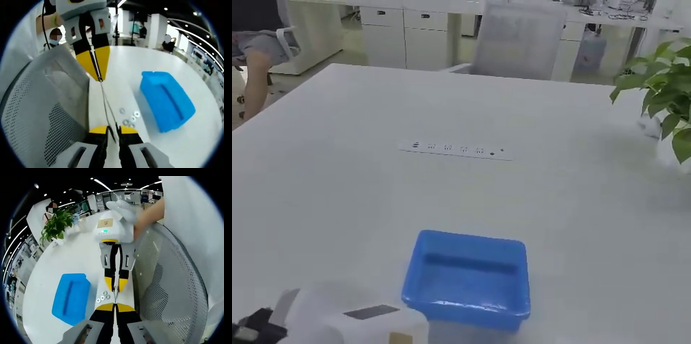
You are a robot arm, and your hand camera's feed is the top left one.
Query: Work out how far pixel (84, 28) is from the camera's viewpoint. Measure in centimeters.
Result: 8.0
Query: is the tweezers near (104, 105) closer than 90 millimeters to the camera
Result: No.
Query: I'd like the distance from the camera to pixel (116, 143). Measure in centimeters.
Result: 11.6
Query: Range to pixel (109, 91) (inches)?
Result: 8.3
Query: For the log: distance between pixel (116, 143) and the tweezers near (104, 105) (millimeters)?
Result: 94
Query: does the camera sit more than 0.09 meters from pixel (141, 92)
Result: Yes.
